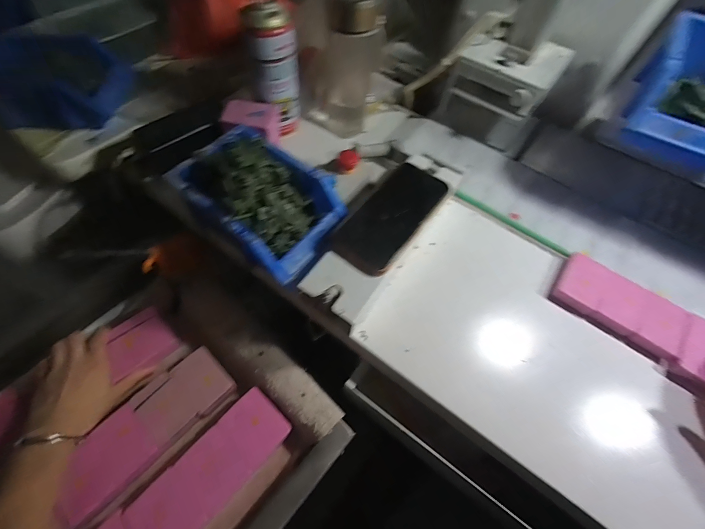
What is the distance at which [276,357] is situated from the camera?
41.3cm

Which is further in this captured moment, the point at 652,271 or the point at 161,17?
the point at 161,17

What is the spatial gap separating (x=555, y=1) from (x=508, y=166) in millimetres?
206

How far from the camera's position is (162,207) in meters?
0.492

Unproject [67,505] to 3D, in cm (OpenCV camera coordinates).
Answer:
(-28.0, 23.5, 31.7)

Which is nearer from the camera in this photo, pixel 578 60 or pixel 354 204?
pixel 354 204

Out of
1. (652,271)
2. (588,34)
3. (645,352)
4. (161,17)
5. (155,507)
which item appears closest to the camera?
(155,507)

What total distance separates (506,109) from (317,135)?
11.13 inches

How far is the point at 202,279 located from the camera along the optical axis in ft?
1.583

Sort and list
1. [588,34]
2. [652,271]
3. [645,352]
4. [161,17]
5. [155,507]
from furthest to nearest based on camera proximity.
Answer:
[161,17], [588,34], [652,271], [645,352], [155,507]

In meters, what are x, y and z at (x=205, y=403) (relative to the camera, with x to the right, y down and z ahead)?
(-0.180, 0.168, 0.399)

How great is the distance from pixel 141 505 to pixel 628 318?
559 millimetres

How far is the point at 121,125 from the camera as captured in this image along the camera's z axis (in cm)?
48.2

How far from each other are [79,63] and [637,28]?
0.796 metres

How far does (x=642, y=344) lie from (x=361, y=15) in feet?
1.649

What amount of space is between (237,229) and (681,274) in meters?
0.523

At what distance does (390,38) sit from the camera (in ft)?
2.113

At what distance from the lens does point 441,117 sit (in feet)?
1.865

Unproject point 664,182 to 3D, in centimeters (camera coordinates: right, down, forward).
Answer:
(38.9, -10.3, 42.8)

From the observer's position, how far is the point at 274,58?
414 millimetres

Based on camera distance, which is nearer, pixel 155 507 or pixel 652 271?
pixel 155 507

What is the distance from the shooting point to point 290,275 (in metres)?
0.364

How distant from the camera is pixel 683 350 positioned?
366 millimetres
